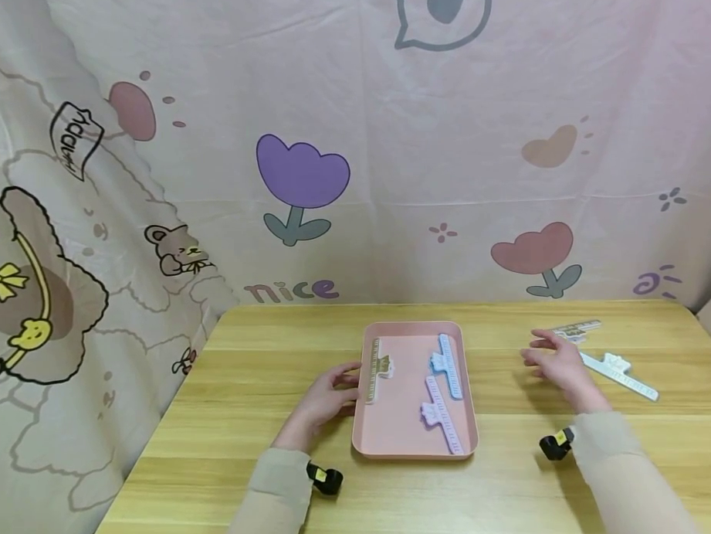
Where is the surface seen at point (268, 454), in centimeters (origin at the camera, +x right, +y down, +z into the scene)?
(-10.8, 26.2, 46.4)

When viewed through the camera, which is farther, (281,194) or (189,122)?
(281,194)

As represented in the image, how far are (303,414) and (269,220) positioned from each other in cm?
35.7

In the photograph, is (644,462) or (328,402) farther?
(328,402)

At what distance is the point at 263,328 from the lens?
2.564ft

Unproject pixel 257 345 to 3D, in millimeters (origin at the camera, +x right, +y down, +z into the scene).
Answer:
(-196, 176, 748)

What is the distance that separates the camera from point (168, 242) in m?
0.664

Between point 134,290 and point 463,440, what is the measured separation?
56.8cm

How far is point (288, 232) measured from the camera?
665 mm

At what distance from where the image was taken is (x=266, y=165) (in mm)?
566

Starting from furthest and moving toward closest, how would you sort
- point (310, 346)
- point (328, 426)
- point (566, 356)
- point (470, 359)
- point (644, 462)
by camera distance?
point (310, 346)
point (470, 359)
point (328, 426)
point (566, 356)
point (644, 462)

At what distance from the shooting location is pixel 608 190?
0.548 meters

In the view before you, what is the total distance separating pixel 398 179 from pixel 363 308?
0.352m

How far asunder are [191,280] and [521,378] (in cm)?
65.5

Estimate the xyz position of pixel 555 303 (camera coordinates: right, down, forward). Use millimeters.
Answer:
(434, 88, 738)

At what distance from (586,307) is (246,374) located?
2.316 ft

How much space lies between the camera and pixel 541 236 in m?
0.616

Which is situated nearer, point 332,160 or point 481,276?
point 332,160

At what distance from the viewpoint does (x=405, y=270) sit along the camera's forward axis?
0.711 meters

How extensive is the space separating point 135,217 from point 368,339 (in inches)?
18.00

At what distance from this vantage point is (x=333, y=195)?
0.590 meters

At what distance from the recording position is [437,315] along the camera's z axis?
0.735 metres

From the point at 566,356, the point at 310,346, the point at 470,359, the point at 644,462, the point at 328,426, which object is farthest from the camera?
the point at 310,346
